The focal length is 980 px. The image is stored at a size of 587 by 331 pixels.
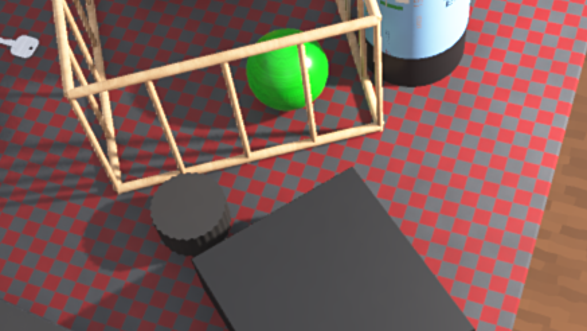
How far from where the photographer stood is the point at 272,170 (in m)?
0.80

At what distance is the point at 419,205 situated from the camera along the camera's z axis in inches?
30.31

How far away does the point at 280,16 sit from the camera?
87.7 cm

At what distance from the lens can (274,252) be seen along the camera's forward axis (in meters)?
0.70

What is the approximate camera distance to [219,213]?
2.455 feet

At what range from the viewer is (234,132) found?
32.29 inches

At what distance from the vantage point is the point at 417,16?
0.75m

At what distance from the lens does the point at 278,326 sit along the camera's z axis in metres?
0.67
